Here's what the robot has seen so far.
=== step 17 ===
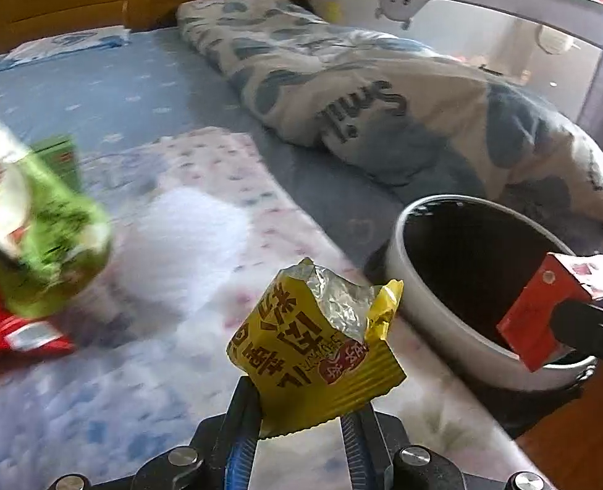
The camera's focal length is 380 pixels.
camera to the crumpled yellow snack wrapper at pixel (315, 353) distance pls 9.0 centimeters
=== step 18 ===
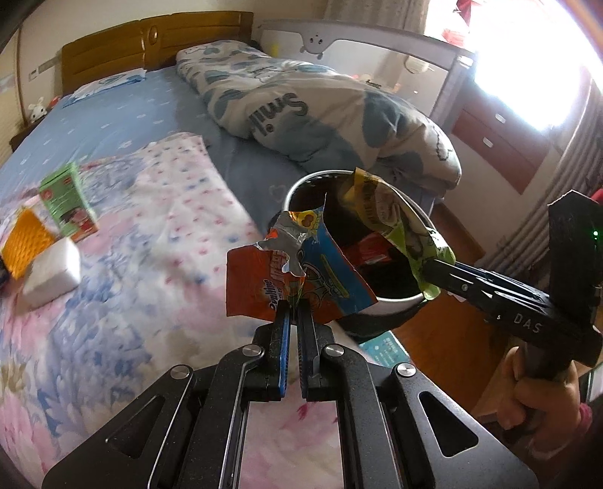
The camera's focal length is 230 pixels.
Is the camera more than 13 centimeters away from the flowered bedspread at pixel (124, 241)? Yes
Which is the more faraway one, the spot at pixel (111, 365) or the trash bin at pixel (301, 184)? The trash bin at pixel (301, 184)
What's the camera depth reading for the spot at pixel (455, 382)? 72.6 centimeters
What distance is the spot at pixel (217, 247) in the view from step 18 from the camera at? 21.4 centimeters
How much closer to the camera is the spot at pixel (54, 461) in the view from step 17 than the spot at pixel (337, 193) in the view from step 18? 18.1 centimeters
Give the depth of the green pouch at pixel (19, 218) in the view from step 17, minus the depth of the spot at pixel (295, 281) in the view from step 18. 4.2 centimeters
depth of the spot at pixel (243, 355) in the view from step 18 7.4 centimeters
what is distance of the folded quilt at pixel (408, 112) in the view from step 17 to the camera 46.4 centimeters
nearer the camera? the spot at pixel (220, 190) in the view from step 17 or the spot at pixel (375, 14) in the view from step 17 The spot at pixel (220, 190) in the view from step 17
